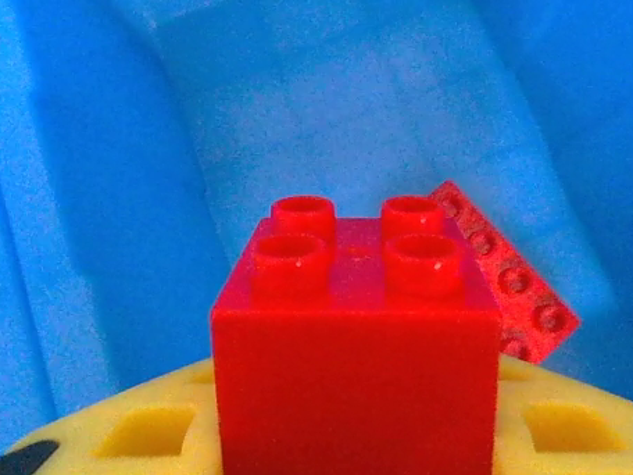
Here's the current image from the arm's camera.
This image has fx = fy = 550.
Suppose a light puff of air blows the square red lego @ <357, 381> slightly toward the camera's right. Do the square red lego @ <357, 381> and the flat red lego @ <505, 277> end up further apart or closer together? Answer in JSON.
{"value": "closer together"}
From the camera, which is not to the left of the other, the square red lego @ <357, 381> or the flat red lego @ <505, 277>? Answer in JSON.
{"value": "the flat red lego"}
